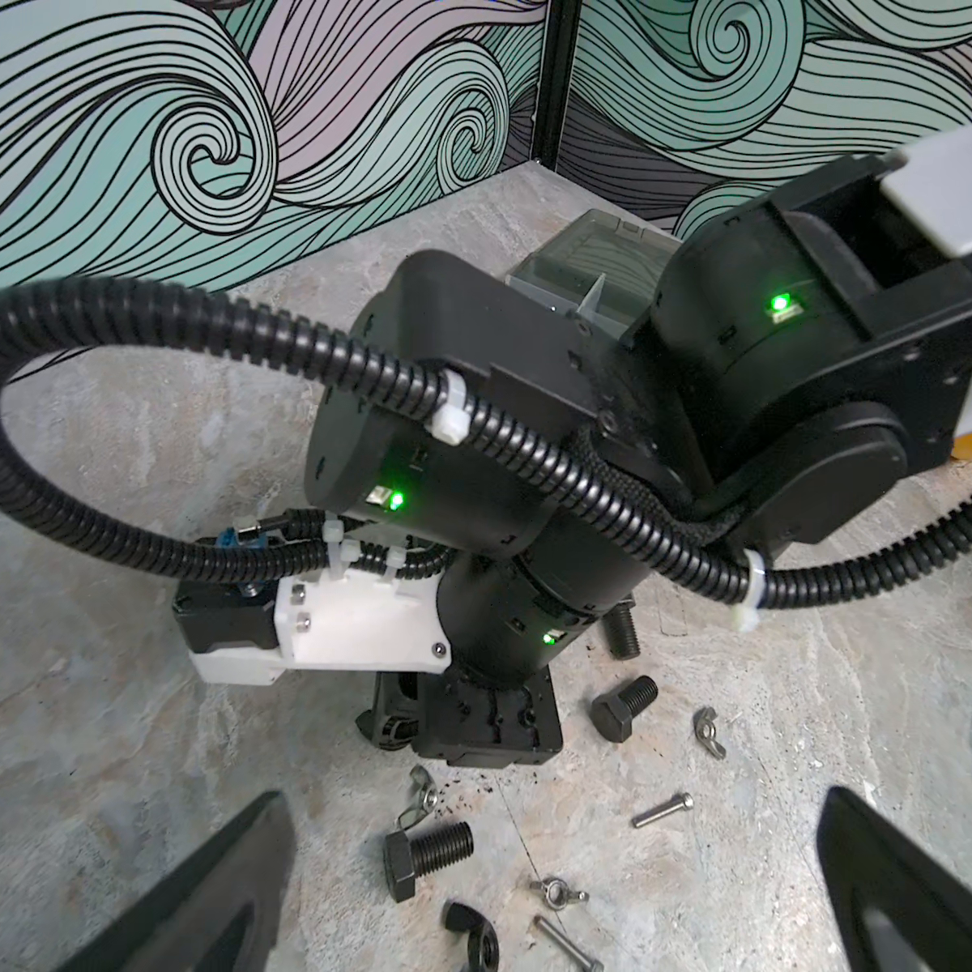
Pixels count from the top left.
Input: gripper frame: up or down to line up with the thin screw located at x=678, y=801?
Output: down
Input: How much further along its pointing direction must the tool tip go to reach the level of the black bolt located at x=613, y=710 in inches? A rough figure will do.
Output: 6 inches
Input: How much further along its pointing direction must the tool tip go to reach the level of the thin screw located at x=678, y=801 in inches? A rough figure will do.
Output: 5 inches
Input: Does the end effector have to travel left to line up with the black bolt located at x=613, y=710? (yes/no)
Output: no
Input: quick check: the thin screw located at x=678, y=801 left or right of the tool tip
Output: right
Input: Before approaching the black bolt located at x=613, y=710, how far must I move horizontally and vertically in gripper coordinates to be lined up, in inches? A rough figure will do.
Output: right: 1 inch / down: 6 inches
